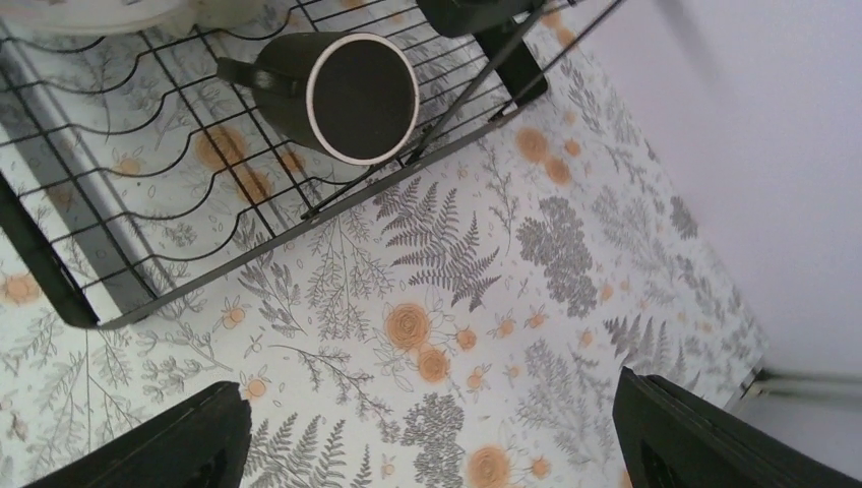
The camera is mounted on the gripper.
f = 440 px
Which side should the dish rack at [135, 218] be moved toward, right or left in this photo, to come in line with the gripper?
right
Would moving right or moving left take the gripper toward the mug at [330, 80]?
left
Down or up in the picture: which way must the dish rack at [135, 218] go to end up at the mug?
up
